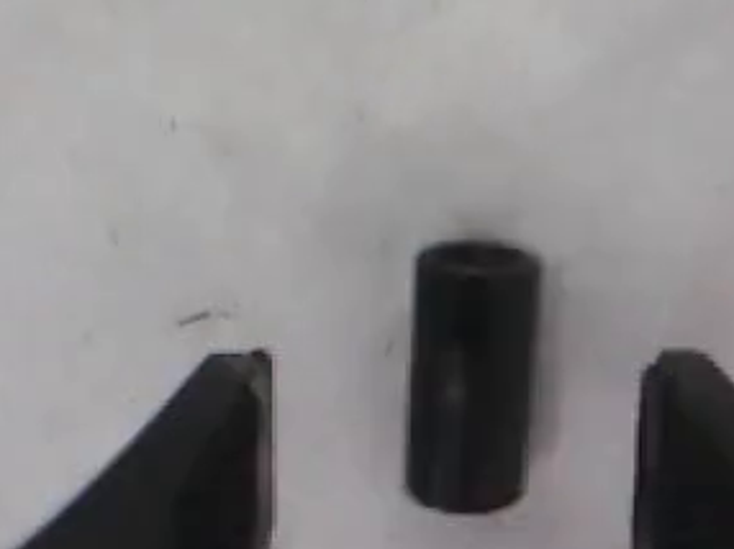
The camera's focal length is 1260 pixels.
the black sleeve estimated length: 1.7 inches
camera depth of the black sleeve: 7.7 inches
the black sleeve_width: 0.8 inches
